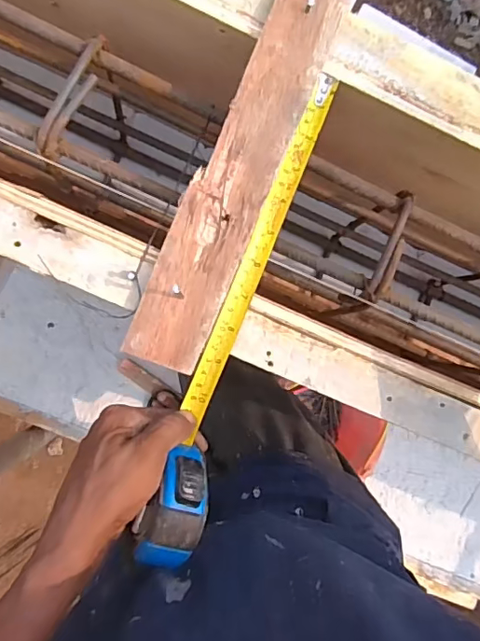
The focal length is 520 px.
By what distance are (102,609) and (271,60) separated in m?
0.428

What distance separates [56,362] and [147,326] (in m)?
0.963

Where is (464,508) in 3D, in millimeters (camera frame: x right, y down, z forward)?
(580, 490, 1345)

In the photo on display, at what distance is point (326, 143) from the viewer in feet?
1.619

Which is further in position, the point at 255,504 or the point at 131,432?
the point at 255,504

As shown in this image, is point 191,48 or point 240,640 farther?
point 191,48

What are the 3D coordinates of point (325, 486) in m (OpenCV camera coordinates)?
(0.082, 0.161, 0.499)

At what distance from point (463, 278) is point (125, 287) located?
16.96 inches

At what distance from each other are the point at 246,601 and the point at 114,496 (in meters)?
0.115

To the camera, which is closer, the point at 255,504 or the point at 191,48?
the point at 191,48

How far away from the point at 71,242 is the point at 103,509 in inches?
7.23

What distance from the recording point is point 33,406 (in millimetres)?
1231

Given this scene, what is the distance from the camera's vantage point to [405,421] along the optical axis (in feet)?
1.323

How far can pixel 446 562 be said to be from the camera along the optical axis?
1.345 metres

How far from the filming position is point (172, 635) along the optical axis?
1.066ft

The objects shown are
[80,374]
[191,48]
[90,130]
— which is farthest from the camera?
[80,374]

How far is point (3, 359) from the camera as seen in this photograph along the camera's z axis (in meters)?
1.232

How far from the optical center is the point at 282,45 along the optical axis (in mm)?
373

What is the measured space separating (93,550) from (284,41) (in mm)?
361

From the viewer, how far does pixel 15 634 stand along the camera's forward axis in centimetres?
28.6

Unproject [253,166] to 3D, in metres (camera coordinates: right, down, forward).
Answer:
(0.008, -0.108, 0.369)

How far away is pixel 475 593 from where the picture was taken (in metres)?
1.342

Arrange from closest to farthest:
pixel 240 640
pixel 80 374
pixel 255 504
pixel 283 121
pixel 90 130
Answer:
pixel 240 640
pixel 283 121
pixel 255 504
pixel 90 130
pixel 80 374
